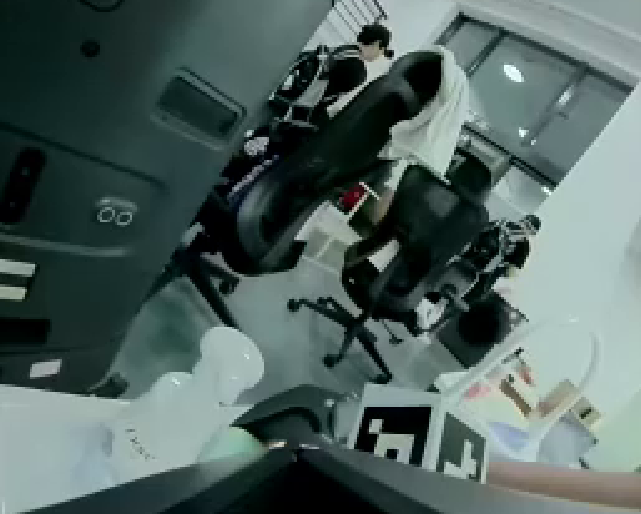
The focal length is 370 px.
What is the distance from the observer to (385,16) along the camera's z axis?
5997 millimetres

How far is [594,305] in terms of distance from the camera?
3.683m

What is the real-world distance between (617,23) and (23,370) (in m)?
6.217

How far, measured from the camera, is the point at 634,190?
356.1cm

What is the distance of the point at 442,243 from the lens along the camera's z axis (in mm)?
1590

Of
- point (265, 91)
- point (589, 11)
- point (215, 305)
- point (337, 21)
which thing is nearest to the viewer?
point (265, 91)

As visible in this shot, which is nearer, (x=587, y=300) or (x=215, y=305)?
(x=215, y=305)

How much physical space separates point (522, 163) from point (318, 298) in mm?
4022

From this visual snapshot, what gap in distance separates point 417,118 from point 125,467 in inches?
39.38

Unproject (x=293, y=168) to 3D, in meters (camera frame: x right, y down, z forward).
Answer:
(-0.071, -0.233, 0.971)

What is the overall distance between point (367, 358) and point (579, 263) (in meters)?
3.259

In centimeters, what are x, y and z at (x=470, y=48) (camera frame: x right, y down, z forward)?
(243.6, -336.7, 546.9)

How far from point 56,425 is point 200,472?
213mm

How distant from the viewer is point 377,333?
2.361 metres

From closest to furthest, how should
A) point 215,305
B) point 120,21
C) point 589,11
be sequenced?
point 120,21 → point 215,305 → point 589,11

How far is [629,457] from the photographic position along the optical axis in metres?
3.163

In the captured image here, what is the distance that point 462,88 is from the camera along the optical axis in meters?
0.947

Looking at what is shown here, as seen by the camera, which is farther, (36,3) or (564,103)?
(564,103)

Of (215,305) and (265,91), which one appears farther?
(215,305)

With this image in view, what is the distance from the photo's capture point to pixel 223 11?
1.092ft

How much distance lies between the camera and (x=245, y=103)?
0.441 meters

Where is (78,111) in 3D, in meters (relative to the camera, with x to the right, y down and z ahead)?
(-0.227, -0.139, 0.304)

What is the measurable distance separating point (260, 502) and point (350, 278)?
170.7cm
